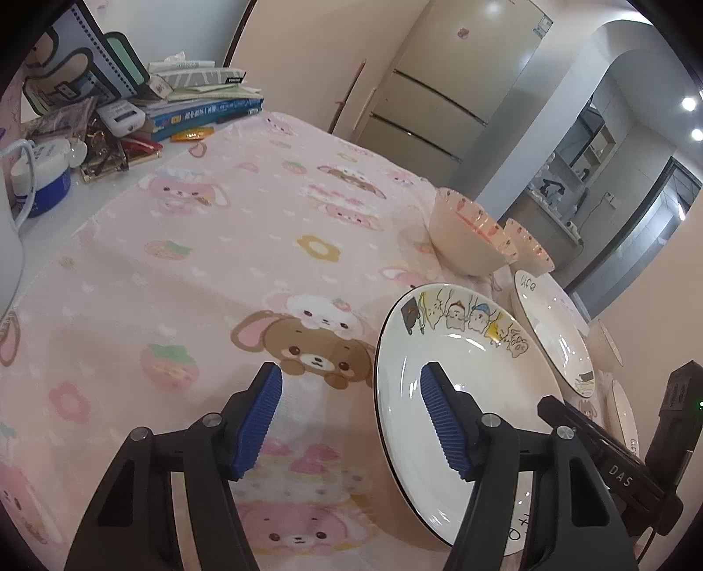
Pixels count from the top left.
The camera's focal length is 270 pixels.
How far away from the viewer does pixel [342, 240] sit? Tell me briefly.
The camera sees pixel [342, 240] at a depth of 238 millimeters.
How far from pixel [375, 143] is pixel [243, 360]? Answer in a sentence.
Taking depth into account, pixel [243, 360] and pixel [375, 143] are 1264 millimeters apart.
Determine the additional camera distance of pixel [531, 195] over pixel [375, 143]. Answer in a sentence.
In this image, pixel [531, 195] is behind pixel [375, 143] by roughly 210 millimeters.
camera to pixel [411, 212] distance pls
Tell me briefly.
The camera is separated from pixel [411, 212] by 356 millimeters.
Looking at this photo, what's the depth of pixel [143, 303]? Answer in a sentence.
The distance from the camera to pixel [143, 303] comes out to 120 millimeters.
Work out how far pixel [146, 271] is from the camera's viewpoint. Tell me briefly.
The camera is separated from pixel [146, 271] by 132 millimeters.
